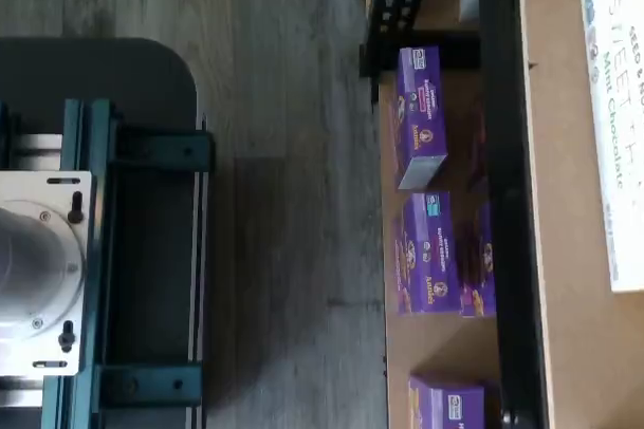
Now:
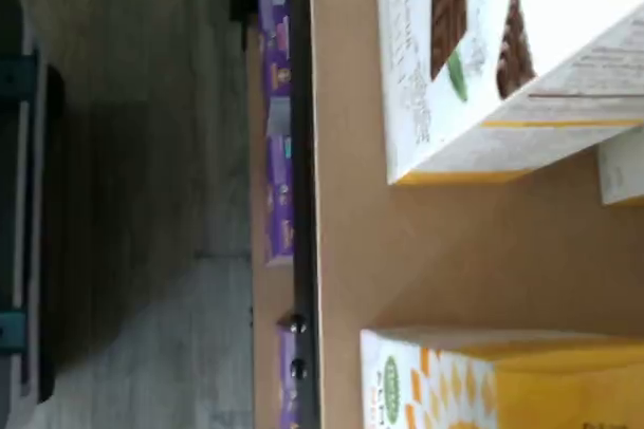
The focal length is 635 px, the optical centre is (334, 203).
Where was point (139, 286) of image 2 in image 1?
[277, 333]
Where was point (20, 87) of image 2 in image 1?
[197, 159]
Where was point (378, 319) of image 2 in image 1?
[607, 421]
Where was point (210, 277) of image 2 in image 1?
[343, 325]
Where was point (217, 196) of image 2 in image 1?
[348, 245]
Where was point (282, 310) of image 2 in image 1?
[417, 360]
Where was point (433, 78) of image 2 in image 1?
out of view
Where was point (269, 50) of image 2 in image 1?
[410, 112]
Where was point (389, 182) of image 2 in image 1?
[614, 288]
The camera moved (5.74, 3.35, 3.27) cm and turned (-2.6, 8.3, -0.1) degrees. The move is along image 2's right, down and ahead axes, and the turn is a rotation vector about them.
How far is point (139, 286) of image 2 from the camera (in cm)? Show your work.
Same point in image 1: (277, 333)
Lens distortion: small
With the camera's turn undone = (277, 333) rotated by (2.6, -8.3, 0.1) degrees = (183, 306)
Disparity in x = 183 − 139 = 44 px
Pixels from centre = 183 − 334 = -151 px
Depth = (focal length × move right − pixels from centre × move ahead) ÷ disparity = (635 × 5.74 − (-151) × 3.27) ÷ 44 = (3644.9 − (-493.77)) ÷ 44 = 4138.67 ÷ 44 = 94.1 cm
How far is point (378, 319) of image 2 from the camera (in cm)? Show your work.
Same point in image 1: (607, 421)
Lens distortion: small
With the camera's turn undone = (607, 421) rotated by (2.6, -8.3, 0.1) degrees = (500, 380)
Disparity in x = 500 − 378 = 122 px
Pixels from centre = 500 − 334 = 166 px
Depth = (focal length × move right − pixels from centre × move ahead) ÷ disparity = (635 × 5.74 − 166 × 3.27) ÷ 122 = (3644.9 − 542.82) ÷ 122 = 3102.08 ÷ 122 = 25.4 cm
